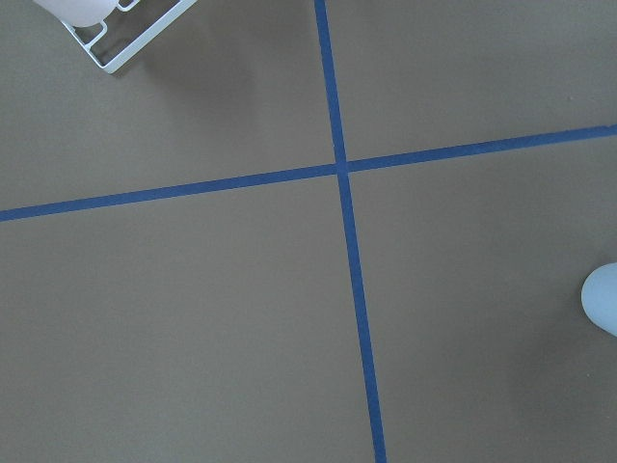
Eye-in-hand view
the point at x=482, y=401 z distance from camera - 39.1 centimetres
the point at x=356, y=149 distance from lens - 40.3 centimetres
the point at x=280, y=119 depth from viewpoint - 40.8 centimetres
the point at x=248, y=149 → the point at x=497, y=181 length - 22.4 centimetres
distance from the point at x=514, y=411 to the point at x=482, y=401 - 2.8 centimetres
